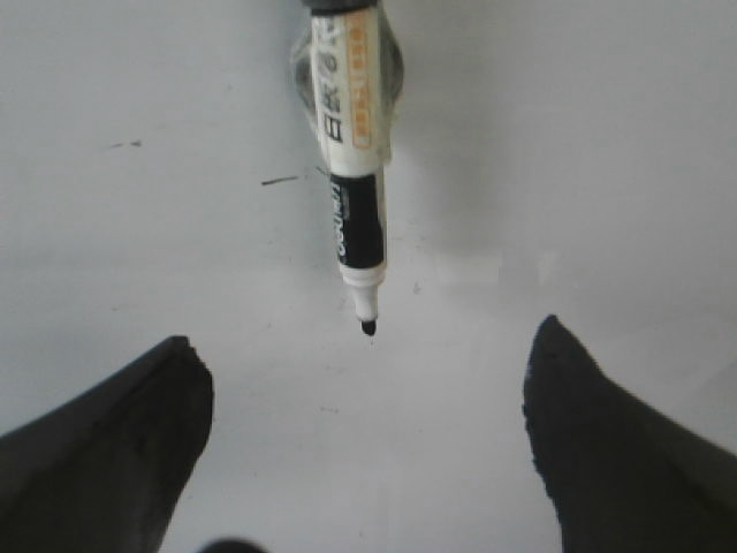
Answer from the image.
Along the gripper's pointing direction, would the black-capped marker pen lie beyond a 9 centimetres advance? no
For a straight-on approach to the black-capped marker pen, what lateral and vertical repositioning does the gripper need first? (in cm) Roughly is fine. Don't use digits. zero centimetres to the left, then seven centimetres up
